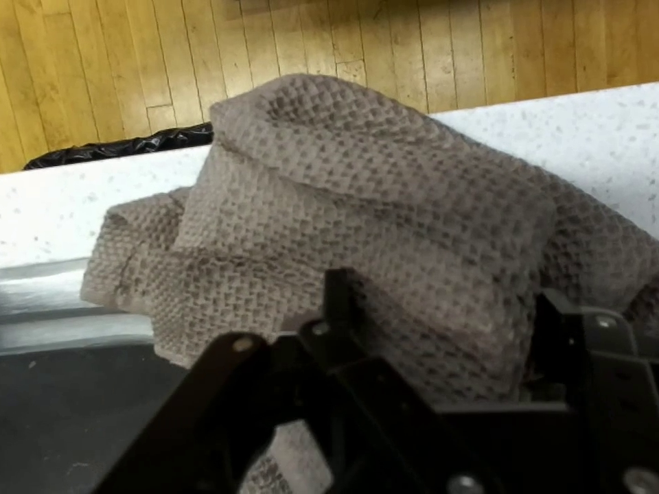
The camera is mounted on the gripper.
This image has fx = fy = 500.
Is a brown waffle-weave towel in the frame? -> yes
